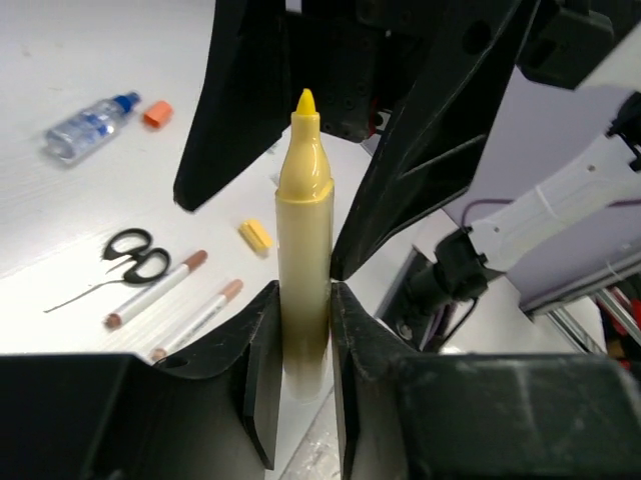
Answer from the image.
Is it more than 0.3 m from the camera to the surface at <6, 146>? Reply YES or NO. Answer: YES
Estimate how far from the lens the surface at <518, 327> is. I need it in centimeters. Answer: That's 78.6 cm.
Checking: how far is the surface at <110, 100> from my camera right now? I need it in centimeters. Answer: Close to 43.4 cm.
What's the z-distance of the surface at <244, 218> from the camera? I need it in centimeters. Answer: 49.5 cm.
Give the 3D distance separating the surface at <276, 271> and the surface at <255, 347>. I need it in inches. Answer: Looks like 15.7 in.
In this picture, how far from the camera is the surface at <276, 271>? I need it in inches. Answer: I'd estimate 19.0 in.
